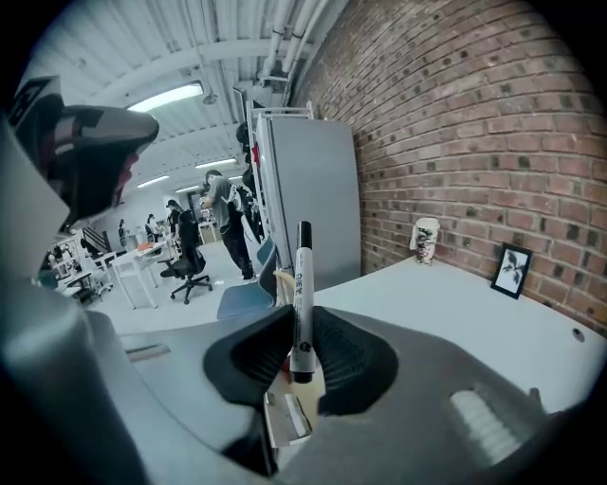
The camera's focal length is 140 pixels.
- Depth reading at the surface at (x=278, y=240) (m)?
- 0.712 m.
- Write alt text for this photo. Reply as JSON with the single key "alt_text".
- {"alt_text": "Fisheye view of a gripper holding a marker upright in an office with a brick wall, a white table and people in the background"}
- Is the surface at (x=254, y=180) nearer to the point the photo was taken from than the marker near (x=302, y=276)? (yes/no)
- No.
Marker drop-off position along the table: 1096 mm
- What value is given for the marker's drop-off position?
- 1096 mm
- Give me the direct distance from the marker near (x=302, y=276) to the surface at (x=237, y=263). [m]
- 1.824 m.
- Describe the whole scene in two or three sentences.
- A wide-angle view shows black gripper fingers in the foreground of an indoor workspace with a brick wall on the right and a white tabletop beside it. A small figure and a framed picture stand on the tabletop, and a tall grey cabinet-like unit is behind it. On the left, people, desks and chairs fill a bright room with ceiling lights.
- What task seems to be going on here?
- The gripper seems to be picking up or moving a marker.
